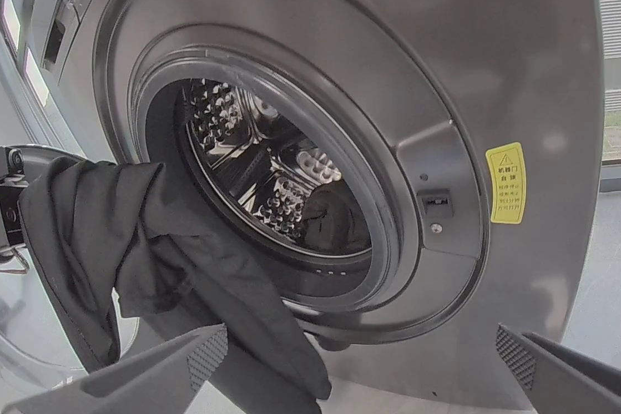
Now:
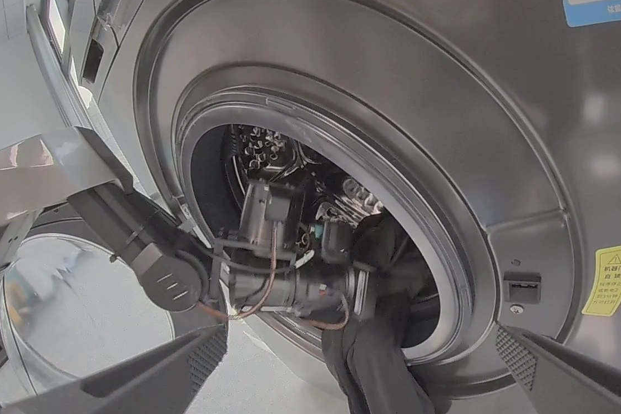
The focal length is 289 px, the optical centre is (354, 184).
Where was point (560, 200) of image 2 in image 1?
[446, 110]
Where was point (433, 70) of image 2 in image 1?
[330, 10]
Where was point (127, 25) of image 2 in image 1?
[87, 3]
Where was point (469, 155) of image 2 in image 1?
[367, 79]
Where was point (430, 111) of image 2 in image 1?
[332, 45]
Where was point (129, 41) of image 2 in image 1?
[88, 18]
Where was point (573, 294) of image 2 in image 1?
[481, 204]
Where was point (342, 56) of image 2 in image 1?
[263, 8]
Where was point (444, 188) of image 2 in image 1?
[353, 114]
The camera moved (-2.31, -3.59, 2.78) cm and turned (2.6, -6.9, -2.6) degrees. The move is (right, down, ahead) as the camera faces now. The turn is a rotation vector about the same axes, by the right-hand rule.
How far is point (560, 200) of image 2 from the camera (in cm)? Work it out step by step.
In image 1: (446, 110)
Lens distortion: too large to triangulate
Depth by eye ≈ 10.7 cm
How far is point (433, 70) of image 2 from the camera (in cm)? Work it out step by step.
In image 1: (330, 10)
Lens distortion: too large to triangulate
Depth by eye ≈ 10.7 cm
